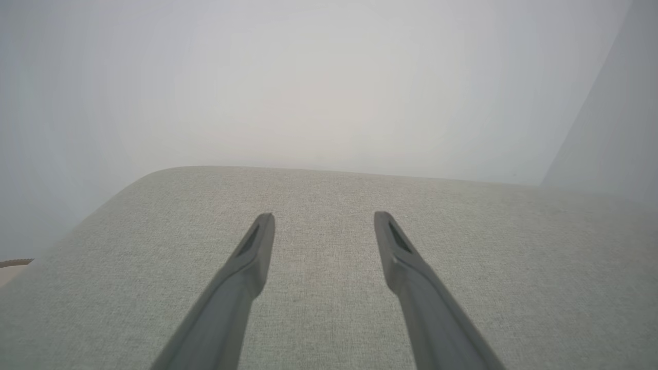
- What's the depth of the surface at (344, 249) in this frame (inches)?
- about 11.4 in
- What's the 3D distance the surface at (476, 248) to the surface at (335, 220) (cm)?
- about 17.6 cm
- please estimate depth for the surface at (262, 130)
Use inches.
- about 25.3 in
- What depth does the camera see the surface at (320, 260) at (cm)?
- about 27.3 cm
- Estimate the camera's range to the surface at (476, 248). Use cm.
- about 30.2 cm
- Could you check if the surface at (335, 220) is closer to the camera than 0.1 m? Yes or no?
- no
